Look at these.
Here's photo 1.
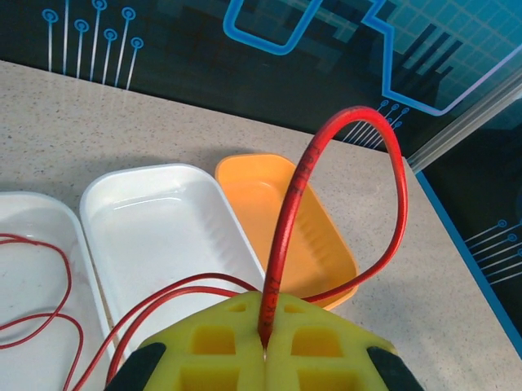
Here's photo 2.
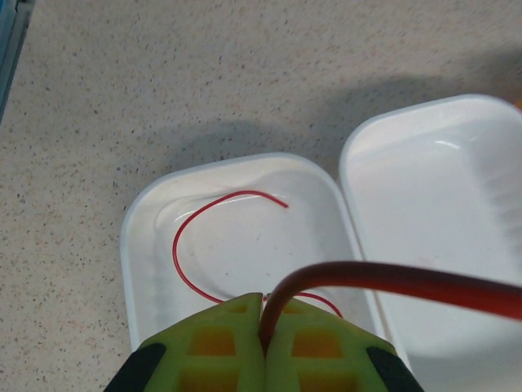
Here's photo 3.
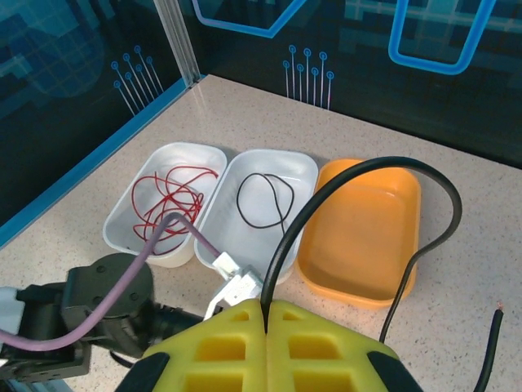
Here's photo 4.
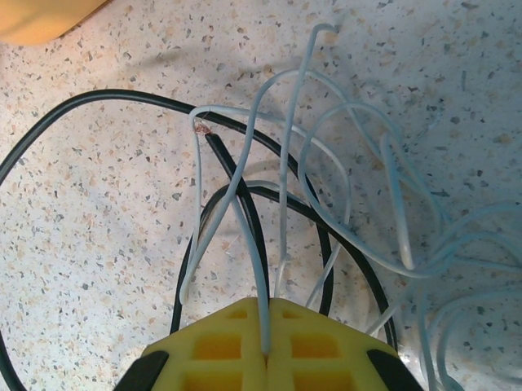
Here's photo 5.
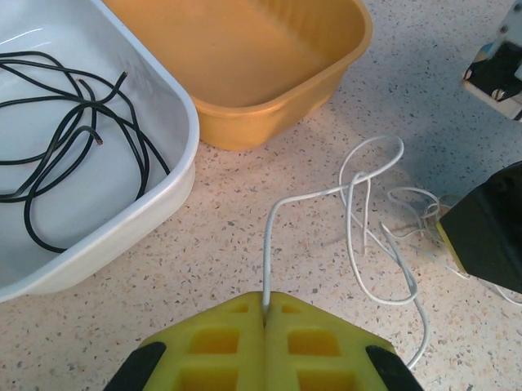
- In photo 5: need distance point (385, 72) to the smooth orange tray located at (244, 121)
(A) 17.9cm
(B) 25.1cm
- A
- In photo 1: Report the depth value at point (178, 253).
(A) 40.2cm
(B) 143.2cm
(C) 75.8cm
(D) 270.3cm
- A
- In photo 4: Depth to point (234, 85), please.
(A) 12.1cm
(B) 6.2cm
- A
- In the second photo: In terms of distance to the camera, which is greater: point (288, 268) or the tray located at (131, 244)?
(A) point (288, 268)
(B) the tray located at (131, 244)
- A
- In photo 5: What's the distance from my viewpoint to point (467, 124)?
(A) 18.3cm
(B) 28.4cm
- B
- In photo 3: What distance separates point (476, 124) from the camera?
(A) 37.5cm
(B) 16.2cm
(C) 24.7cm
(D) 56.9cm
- D
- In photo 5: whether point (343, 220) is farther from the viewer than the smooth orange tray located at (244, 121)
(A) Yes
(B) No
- A
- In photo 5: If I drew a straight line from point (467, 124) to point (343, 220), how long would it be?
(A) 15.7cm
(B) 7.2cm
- A
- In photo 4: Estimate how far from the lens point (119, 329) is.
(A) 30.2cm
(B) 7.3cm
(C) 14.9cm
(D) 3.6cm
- C
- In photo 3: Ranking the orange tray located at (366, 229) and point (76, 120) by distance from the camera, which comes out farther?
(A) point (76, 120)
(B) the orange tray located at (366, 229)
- A
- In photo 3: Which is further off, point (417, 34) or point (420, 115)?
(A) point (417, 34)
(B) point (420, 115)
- B
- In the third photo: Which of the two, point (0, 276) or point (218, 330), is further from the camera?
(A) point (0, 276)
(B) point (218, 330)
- A
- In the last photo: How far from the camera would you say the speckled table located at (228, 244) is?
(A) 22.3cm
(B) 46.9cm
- A
